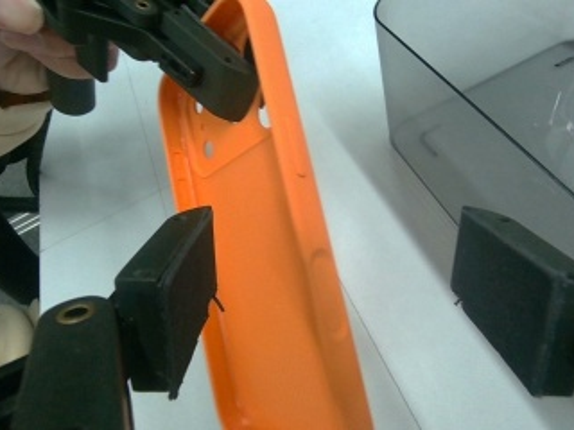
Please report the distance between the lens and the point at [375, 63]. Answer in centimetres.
Somewhere near 32 cm.
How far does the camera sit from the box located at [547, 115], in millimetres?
I'd estimate 246 mm.
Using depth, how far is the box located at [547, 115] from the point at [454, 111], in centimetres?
Best guess: 13 cm.
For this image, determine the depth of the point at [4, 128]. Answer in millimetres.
The camera is 244 mm from the point at [4, 128].
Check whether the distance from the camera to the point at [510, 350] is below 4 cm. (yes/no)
no
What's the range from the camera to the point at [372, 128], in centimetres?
Somewhere near 28 cm.
